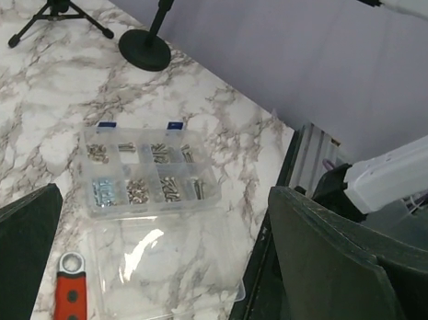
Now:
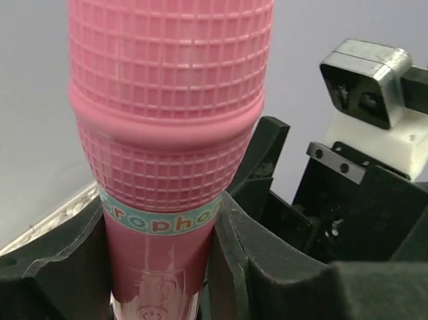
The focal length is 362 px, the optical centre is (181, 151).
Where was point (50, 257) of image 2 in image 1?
on the gripper
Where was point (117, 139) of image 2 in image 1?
out of view
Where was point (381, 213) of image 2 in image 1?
out of view
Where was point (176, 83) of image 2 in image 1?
out of view
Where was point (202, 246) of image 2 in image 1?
moved
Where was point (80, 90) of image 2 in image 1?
out of view
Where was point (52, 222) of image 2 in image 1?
out of view
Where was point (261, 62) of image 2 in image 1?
out of view
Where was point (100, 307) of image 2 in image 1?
on the gripper
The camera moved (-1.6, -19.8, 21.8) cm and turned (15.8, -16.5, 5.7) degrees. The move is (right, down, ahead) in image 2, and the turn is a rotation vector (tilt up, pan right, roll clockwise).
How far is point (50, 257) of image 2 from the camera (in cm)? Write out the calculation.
Same point in image 1: it moves with the camera, so can't triangulate
Depth ~ 7.8 cm
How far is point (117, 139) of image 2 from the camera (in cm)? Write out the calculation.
Same point in image 1: out of view, so can't triangulate
Depth ~ 7.0 cm
